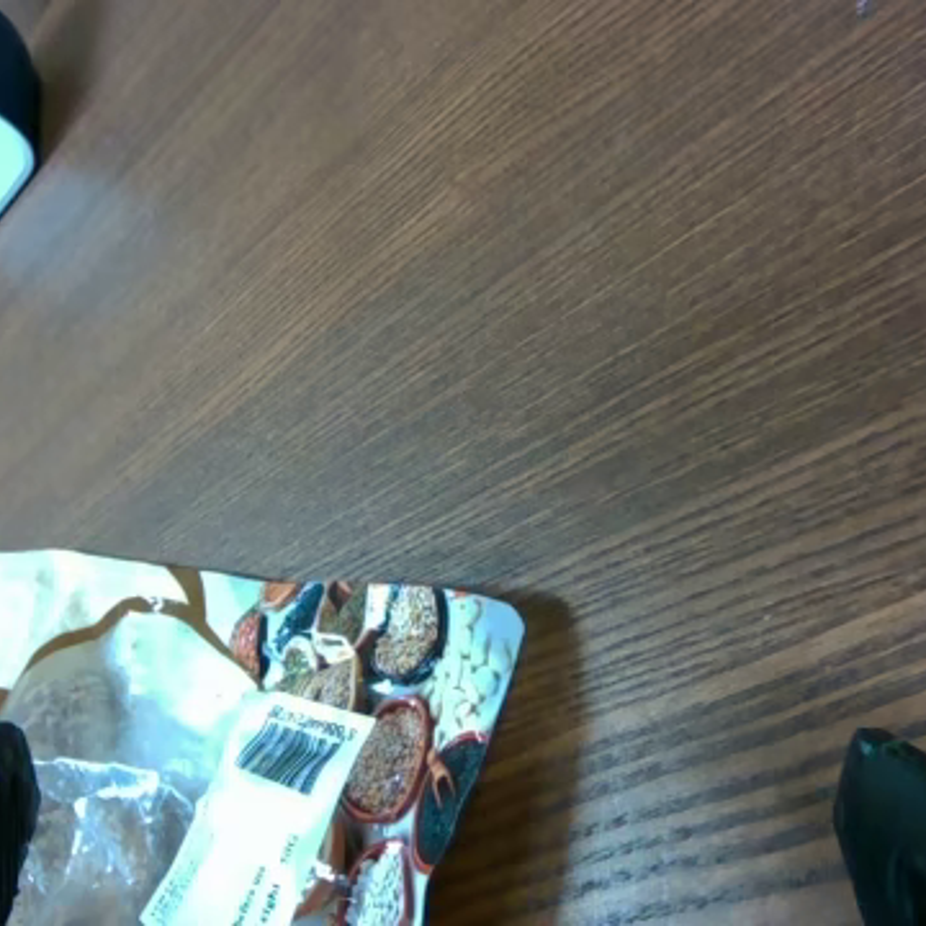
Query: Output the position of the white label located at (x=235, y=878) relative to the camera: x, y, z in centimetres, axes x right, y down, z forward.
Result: (-3.6, 7.4, 14.7)
